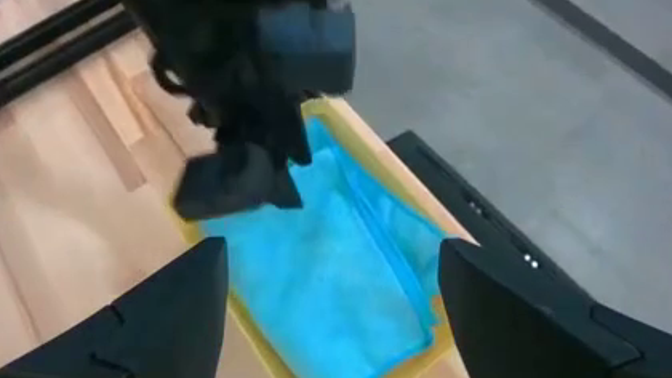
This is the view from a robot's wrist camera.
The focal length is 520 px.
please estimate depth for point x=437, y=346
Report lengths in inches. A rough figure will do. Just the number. 18
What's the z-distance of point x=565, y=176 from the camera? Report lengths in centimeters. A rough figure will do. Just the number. 146
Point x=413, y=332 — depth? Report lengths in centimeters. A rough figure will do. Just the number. 43
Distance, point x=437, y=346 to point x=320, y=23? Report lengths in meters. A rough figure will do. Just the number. 0.31
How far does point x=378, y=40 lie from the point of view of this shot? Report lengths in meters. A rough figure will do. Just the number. 1.67
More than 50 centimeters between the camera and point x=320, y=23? no
